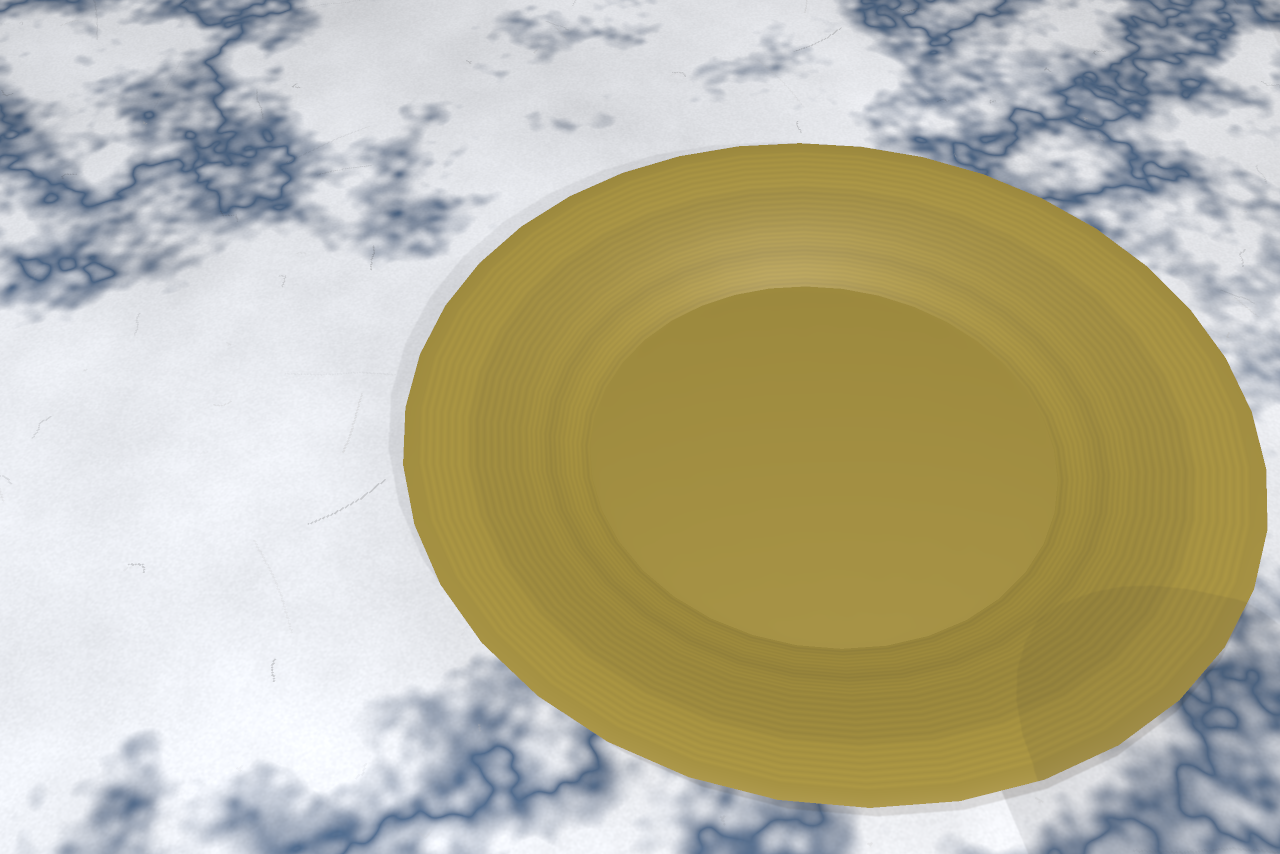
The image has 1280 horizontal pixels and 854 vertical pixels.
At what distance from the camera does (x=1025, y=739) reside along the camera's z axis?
0.789ft

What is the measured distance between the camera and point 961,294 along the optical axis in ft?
1.061

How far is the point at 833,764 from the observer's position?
23.8 cm

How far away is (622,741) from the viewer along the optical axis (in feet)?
0.783

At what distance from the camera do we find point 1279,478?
297mm

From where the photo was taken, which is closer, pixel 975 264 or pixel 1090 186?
pixel 975 264

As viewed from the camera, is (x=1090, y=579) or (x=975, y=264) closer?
(x=1090, y=579)

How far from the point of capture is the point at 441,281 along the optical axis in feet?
1.106

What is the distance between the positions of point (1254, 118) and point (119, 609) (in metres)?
0.315

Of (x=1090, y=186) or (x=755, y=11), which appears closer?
(x=1090, y=186)

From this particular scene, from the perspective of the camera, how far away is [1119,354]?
0.998 ft

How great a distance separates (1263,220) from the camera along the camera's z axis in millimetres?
351

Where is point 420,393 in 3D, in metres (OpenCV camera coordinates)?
(-0.046, -0.007, 0.291)

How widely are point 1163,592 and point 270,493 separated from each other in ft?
0.599

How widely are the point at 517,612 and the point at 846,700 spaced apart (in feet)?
0.206

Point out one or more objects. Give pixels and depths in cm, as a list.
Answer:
- plate (835, 475): 29.3 cm

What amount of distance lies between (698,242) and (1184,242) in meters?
0.123

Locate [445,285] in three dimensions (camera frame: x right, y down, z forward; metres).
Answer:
(-0.047, -0.035, 0.336)
